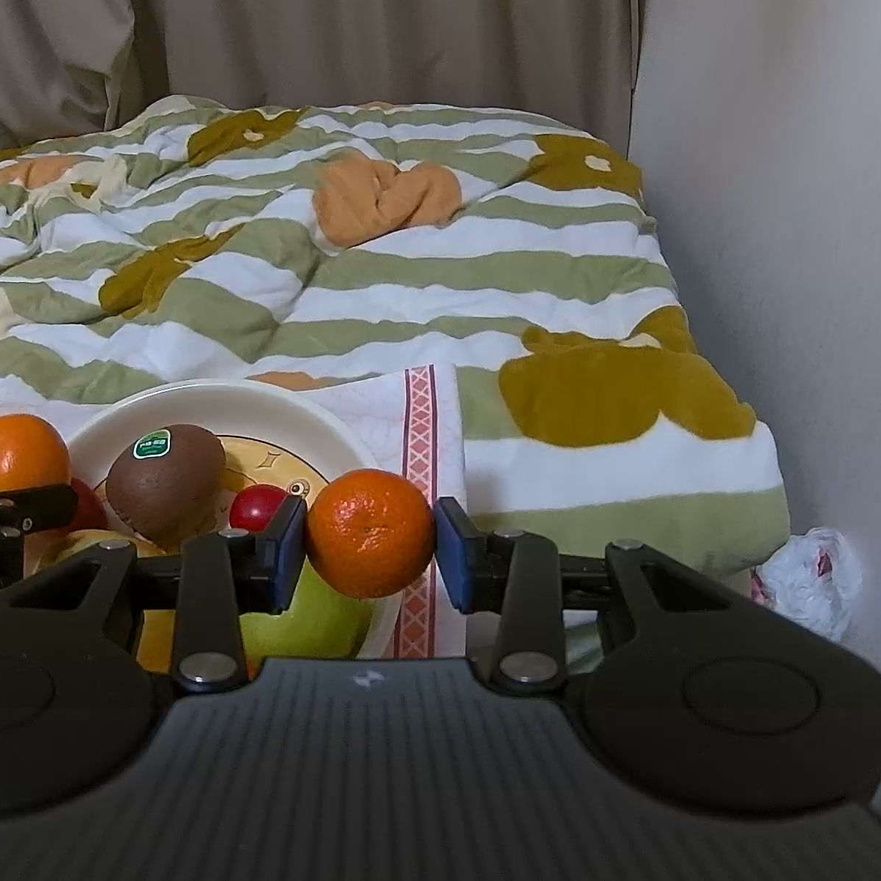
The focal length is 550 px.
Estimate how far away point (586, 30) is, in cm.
97.4
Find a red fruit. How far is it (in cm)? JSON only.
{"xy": [255, 505], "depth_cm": 23.7}
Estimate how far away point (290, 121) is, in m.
1.045
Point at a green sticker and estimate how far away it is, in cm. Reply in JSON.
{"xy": [157, 442], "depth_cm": 24.3}
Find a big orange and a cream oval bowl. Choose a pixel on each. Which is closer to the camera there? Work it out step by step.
Big orange: at (368, 525), depth ≈ 12.3 cm
Cream oval bowl: at (247, 409), depth ≈ 28.3 cm
Comparison: 12.3 < 28.3
Closer: big orange
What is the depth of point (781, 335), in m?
0.572
